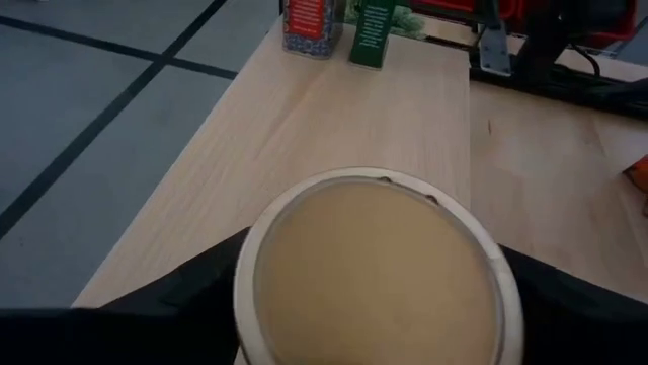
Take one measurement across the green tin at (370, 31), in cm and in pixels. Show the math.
True size ≈ 2.7 cm
Edges: (356, 28), (388, 35)
Apparent size = √((388 - 356)² + (35 - 28)²) = 33 px
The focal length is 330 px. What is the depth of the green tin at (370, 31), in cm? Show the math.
Depth = focal length · true size / apparent size = 330 · 2.7 / 33 = 27.0 cm
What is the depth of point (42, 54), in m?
1.558
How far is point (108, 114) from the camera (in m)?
1.355
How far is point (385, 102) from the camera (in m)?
0.267
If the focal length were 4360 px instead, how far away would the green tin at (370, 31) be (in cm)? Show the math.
Depth = focal length · true size / apparent size = 4360 · 2.7 / 33 = 356.7 cm
